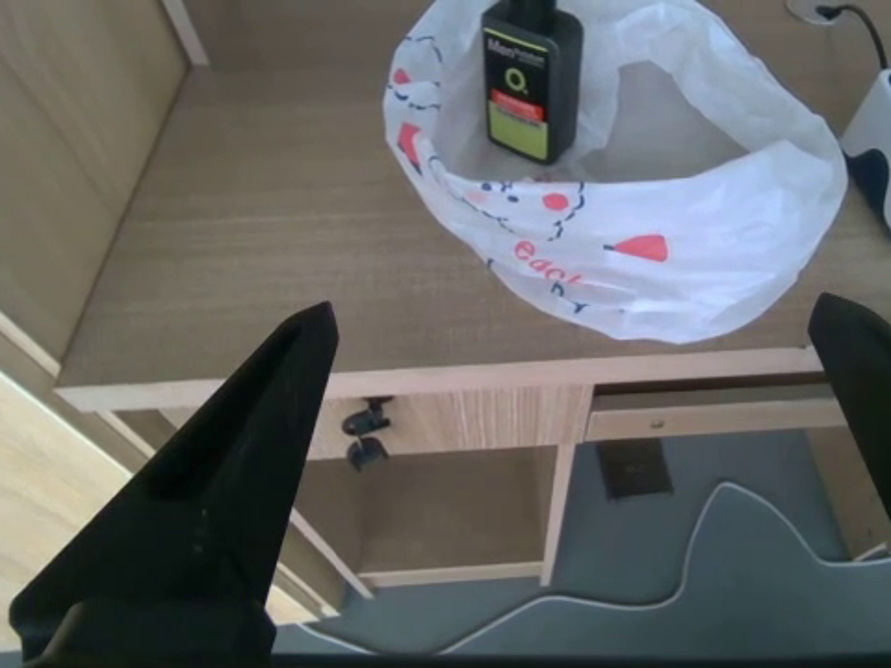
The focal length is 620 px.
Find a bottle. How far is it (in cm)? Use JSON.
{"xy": [529, 75], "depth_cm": 40.2}
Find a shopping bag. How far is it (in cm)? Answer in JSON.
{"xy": [665, 242], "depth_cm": 29.1}
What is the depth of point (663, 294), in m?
0.321
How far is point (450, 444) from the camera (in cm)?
47.9
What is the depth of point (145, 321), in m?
0.375
